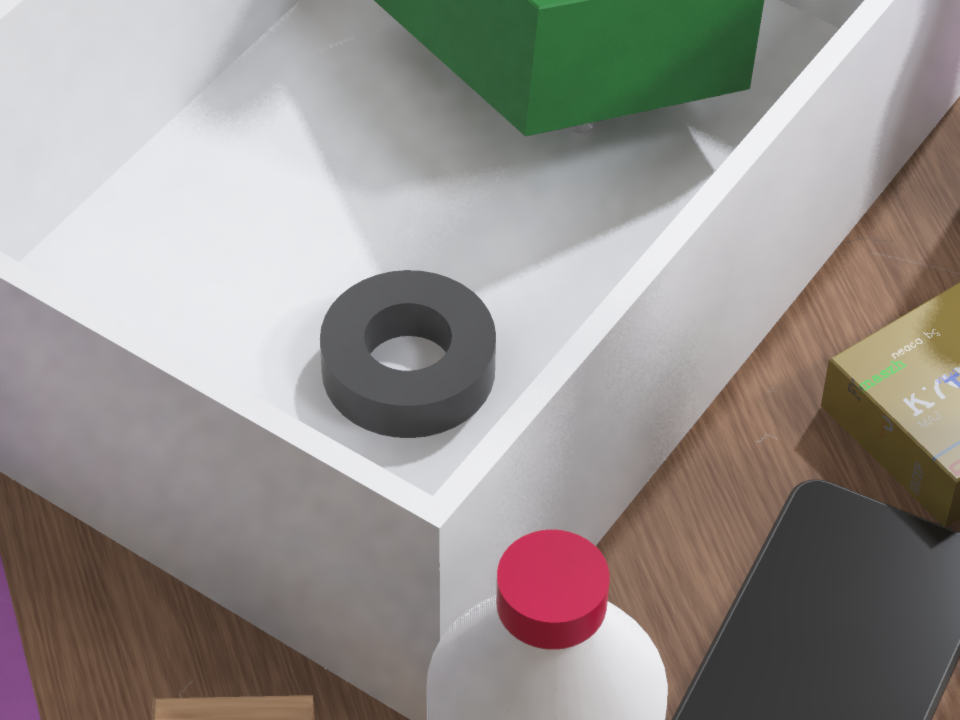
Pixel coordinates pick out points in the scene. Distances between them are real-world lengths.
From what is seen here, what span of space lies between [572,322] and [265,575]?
0.178m

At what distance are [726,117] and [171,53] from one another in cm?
22.3

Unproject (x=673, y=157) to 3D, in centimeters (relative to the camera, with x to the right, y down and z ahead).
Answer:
(7.7, -8.0, 104.2)

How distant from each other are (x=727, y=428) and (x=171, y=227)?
0.230 m

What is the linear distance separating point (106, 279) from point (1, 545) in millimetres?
124

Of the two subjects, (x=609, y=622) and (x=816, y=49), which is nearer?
(x=609, y=622)

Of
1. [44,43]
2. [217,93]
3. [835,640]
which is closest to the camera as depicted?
[835,640]

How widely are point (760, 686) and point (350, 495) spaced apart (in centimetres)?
16.9

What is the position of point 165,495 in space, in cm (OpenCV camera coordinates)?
(-10.5, 4.5, 87.7)

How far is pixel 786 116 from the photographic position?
893 mm

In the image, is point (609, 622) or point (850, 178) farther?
point (850, 178)

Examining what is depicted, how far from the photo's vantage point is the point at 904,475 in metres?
0.938

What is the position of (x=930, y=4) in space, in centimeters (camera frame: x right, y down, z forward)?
(16.7, -13.2, 97.2)

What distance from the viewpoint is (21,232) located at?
99.5 cm

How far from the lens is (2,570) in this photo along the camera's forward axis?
917mm

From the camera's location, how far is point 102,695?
34.84 inches

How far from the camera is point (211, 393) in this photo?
32.07 inches

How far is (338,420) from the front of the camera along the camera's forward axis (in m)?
0.956

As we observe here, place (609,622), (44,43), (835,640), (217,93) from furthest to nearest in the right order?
1. (217,93)
2. (44,43)
3. (835,640)
4. (609,622)

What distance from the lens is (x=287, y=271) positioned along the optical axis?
100.2 cm

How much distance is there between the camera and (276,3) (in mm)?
1081

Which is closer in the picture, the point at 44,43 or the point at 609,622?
the point at 609,622

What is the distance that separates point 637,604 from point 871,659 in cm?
8.3
